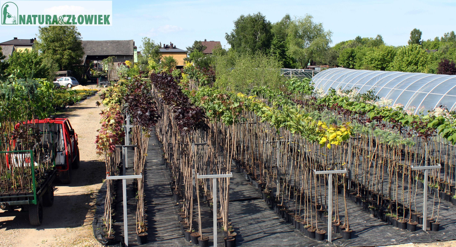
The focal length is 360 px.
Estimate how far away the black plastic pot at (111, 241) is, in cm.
553.5
